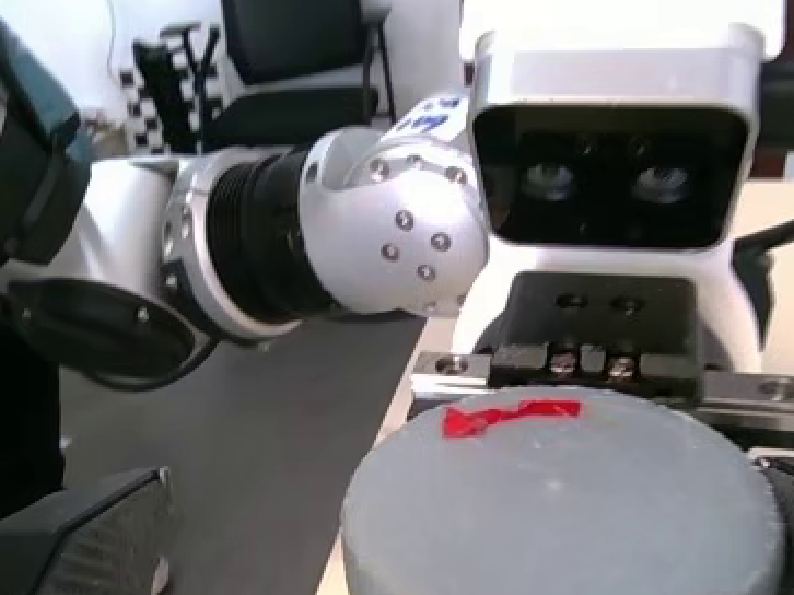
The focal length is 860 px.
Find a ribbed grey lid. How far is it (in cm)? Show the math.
Location: (580, 565)
Opposite edges: (346, 551), (781, 551)
Size in the image = 781 − 346 = 435 px
True size ≈ 4.4 cm
Distance = focal length × true size ÷ size in the image = 860 × 4.4 ÷ 435 = 8.7 cm
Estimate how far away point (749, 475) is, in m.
0.096
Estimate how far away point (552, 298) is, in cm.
15.9
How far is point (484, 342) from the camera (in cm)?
17.4
